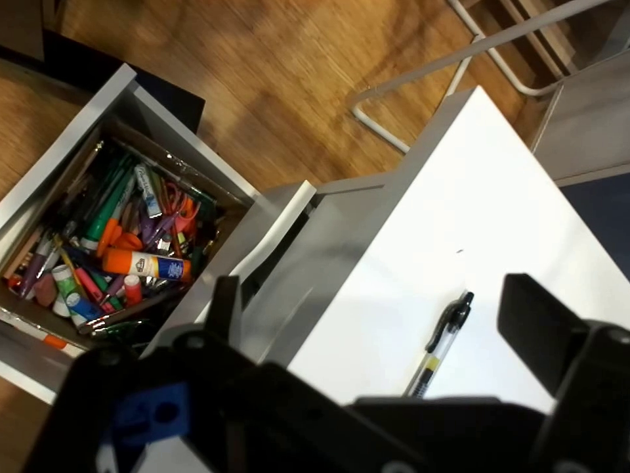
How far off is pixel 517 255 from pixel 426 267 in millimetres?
90

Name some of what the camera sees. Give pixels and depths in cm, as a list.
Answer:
- black pen [438,342]: 34.2 cm
- white table [538,217]: 39.8 cm

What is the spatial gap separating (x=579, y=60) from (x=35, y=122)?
4.504 ft

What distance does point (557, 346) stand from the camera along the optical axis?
133mm

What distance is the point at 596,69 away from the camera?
126.9 cm

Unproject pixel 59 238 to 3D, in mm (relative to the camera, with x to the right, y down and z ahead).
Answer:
(-282, 2, 511)

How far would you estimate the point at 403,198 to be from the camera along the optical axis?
0.333 meters

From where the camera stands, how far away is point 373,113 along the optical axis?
1.201 meters

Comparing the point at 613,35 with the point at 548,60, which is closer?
the point at 548,60

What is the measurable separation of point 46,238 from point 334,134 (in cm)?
76.4

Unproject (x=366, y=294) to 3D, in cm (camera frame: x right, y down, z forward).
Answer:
(3.3, 3.8, 31.8)

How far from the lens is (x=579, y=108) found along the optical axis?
4.035 feet

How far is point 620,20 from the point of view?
1603 mm

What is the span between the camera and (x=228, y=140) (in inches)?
40.35

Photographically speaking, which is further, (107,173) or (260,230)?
(107,173)

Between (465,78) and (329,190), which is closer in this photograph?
(329,190)

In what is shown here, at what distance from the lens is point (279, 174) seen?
42.66 inches

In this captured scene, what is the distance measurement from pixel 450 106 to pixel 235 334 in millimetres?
301
